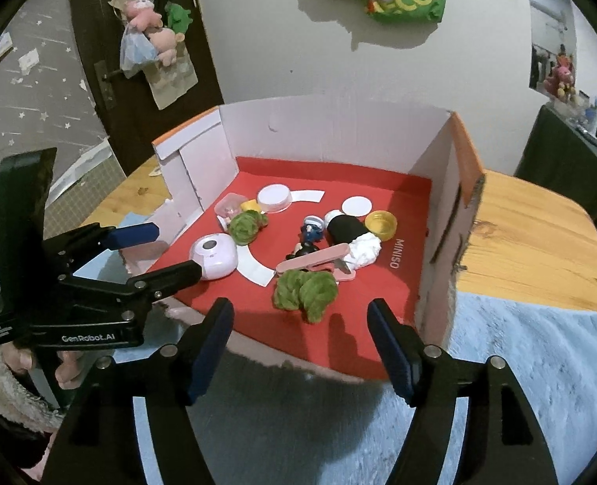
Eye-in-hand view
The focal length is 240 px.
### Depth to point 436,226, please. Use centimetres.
Around 20 cm.

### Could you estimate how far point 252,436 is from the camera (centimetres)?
Around 12 cm.

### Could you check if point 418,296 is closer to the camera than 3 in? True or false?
False.

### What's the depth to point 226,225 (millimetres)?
Around 245 mm.

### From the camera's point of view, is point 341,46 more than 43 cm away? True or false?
True.

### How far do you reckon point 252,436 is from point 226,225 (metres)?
Around 0.20 m.

